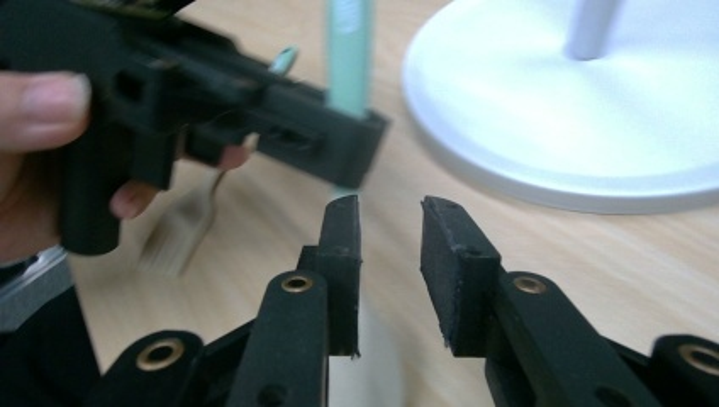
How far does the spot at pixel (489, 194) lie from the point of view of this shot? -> Looking through the camera, the spot at pixel (489, 194) is about 7.1 in away.
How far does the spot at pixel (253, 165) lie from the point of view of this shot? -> Looking through the camera, the spot at pixel (253, 165) is about 9.2 in away.
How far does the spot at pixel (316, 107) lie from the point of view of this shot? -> Looking through the camera, the spot at pixel (316, 107) is about 4.8 in away.
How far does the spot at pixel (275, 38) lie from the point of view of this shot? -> Looking through the camera, the spot at pixel (275, 38) is about 12.9 in away.
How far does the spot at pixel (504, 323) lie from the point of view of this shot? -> Looking through the camera, the spot at pixel (504, 323) is about 2.6 in away.
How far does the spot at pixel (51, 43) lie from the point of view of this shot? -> Looking through the camera, the spot at pixel (51, 43) is about 4.5 in away.
